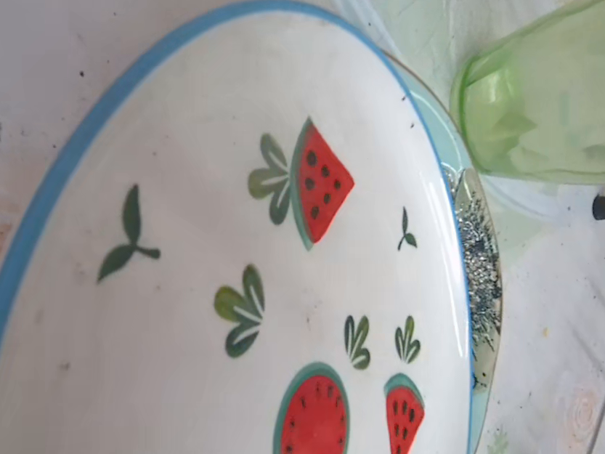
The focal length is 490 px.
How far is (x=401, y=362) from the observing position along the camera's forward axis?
0.182m

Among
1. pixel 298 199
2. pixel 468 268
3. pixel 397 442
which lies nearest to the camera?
pixel 298 199

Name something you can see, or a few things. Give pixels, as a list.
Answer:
- watermelon plate (207, 374)
- aqua plate (437, 123)

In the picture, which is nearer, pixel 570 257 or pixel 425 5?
pixel 425 5

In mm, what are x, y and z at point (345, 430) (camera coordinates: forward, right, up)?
(158, 14, -63)

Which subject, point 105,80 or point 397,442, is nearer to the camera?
point 105,80

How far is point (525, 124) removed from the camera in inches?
8.79

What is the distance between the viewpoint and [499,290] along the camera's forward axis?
229 mm

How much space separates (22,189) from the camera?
0.141 meters

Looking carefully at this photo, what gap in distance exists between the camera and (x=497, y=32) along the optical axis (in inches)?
11.15

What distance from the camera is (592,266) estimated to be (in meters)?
0.358

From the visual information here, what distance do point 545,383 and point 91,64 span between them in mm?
314

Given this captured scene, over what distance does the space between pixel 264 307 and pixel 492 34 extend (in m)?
0.223

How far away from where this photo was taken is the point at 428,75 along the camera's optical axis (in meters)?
0.249

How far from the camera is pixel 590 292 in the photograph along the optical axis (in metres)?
0.357

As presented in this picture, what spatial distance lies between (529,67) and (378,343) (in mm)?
133

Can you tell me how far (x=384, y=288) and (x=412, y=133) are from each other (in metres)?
0.053

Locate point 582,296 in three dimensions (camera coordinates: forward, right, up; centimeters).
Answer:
(34.9, 19.6, -4.7)
